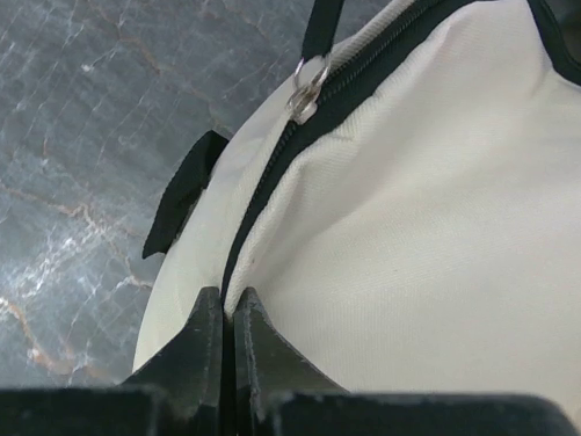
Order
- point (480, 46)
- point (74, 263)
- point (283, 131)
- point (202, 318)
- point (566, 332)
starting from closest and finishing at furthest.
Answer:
point (202, 318) → point (283, 131) → point (480, 46) → point (566, 332) → point (74, 263)

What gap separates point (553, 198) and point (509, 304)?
42 mm

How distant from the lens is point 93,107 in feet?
0.901

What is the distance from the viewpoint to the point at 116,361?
0.259 m

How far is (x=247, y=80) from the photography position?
0.285 metres

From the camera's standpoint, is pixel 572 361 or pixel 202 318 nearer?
pixel 202 318

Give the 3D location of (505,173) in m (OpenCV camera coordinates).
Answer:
(0.077, -0.016, 0.192)

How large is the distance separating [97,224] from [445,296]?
183mm

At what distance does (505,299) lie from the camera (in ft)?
0.616

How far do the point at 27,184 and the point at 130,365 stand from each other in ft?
0.379

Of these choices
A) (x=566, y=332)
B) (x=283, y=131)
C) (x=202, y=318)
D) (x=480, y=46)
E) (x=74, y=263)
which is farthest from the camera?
(x=74, y=263)

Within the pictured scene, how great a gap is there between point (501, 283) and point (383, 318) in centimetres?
4.7

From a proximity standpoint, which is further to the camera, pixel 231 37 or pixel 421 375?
pixel 231 37

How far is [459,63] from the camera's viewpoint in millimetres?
167

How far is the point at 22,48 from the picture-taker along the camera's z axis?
275 mm

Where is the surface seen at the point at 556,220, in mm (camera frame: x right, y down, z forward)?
(96, 1, 193)

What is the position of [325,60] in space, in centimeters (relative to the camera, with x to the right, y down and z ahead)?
(0.9, -4.3, 14.0)

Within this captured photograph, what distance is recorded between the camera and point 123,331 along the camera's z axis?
261mm

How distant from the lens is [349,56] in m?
0.146

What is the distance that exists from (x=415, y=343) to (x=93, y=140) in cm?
20.0

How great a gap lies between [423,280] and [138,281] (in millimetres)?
156

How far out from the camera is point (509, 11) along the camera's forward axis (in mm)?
172

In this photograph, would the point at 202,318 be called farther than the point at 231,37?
No
